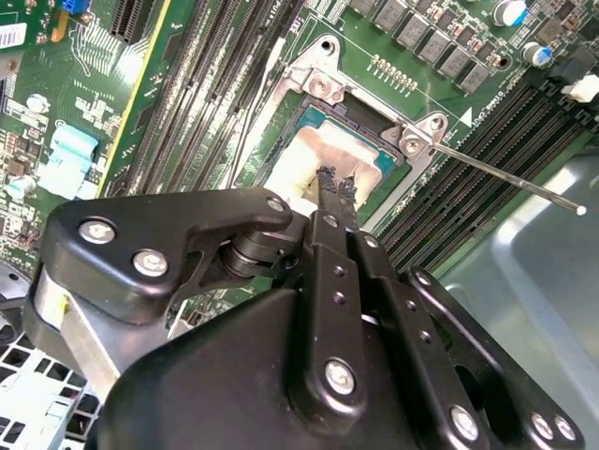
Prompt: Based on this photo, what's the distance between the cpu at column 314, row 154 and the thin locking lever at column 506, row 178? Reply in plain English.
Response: The cpu at column 314, row 154 and the thin locking lever at column 506, row 178 are 74mm apart.

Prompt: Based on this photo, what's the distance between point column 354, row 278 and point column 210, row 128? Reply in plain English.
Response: Point column 354, row 278 and point column 210, row 128 are 100mm apart.

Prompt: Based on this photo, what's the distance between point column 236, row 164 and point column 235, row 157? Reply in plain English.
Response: Point column 236, row 164 and point column 235, row 157 are 4mm apart.

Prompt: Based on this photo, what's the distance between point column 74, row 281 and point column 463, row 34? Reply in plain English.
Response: Point column 74, row 281 and point column 463, row 34 are 148mm apart.

